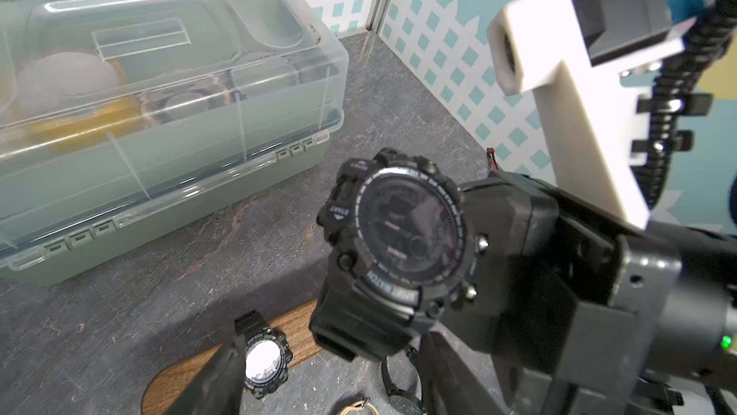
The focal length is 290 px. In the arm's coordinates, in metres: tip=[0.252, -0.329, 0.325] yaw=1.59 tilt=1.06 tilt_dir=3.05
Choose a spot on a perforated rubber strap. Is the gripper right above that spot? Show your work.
Perforated rubber strap: at (361, 404)
Spot straight below the gripper: (288, 378)
Offset right in the image ≈ 0.095 m
Offset up in the image ≈ -0.022 m
Image right, in the arm's axes = (cos(yaw), sin(yaw)) = (cos(1.59), sin(1.59)) = (-0.019, 1.000)
Image up, in the arm's axes = (-sin(yaw), cos(yaw)) = (-1.000, -0.019)
Move = offset right × image right + offset up × image up = 0.095 × (-0.019, 1.000) + (-0.022) × (-1.000, -0.019) = (0.020, 0.095) m
Target = tip + move = (0.252, -0.329) + (0.020, 0.095) = (0.272, -0.234) m
Distance to move = √(0.020² + 0.095²) = 0.097 m
Lined up (within 0.02 m)? 0.097 ≥ 0.02, so no
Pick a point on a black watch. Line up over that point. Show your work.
Black watch: at (268, 355)
Spot straight below the gripper: (288, 378)
Offset right in the image ≈ -0.021 m
Offset up in the image ≈ 0.017 m
Image right, in the arm's axes = (cos(yaw), sin(yaw)) = (cos(1.59), sin(1.59)) = (-0.019, 1.000)
Image up, in the arm's axes = (-sin(yaw), cos(yaw)) = (-1.000, -0.019)
Move = offset right × image right + offset up × image up = -0.021 × (-0.019, 1.000) + 0.017 × (-1.000, -0.019) = (-0.017, -0.021) m
Target = tip + move = (0.252, -0.329) + (-0.017, -0.021) = (0.235, -0.350) m
Distance to move = √((-0.017)² + (-0.021)²) = 0.027 m
Lined up before the move (within 0.02 m)? 0.027 ≥ 0.02, so no
